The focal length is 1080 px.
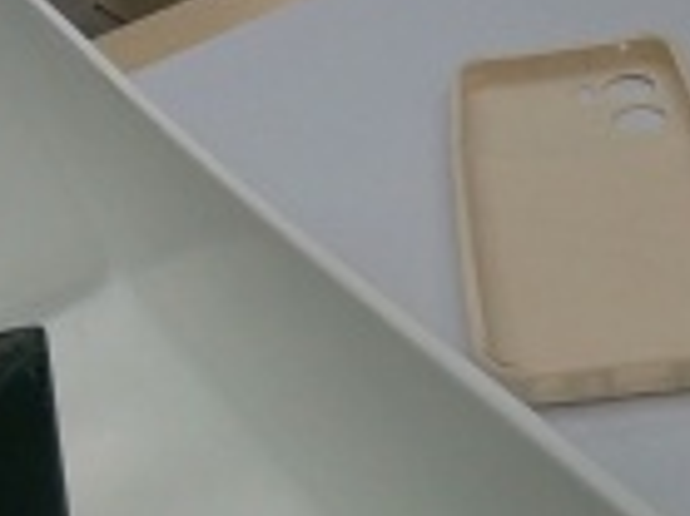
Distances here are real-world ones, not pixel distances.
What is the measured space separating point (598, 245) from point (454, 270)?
4.3 cm

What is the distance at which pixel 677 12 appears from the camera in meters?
0.424

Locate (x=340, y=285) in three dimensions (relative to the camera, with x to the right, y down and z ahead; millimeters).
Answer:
(0, 4, 168)

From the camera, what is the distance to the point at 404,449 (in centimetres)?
17.6

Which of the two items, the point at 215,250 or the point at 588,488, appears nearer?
the point at 588,488

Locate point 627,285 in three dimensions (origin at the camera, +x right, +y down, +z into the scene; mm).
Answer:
(80, 8, 298)

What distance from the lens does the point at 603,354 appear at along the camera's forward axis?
278 millimetres

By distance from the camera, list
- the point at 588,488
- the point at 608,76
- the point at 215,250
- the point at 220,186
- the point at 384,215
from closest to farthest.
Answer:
the point at 588,488 < the point at 220,186 < the point at 215,250 < the point at 384,215 < the point at 608,76

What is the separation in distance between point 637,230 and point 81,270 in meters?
0.168

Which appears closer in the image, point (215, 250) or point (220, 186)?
point (220, 186)

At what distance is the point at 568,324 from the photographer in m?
0.290

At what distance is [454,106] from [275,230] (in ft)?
0.678

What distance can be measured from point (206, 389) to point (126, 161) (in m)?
0.065

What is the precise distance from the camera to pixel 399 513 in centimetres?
19.2

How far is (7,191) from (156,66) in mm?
162

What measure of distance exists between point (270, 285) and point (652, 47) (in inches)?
9.46

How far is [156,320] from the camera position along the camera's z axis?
309 mm

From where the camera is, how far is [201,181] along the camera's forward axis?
20.9 cm

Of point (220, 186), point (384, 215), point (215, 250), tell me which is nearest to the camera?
point (220, 186)

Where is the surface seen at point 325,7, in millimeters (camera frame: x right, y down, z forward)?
(-7, -110, 484)

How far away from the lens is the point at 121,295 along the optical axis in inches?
12.90

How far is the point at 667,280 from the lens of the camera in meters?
0.297
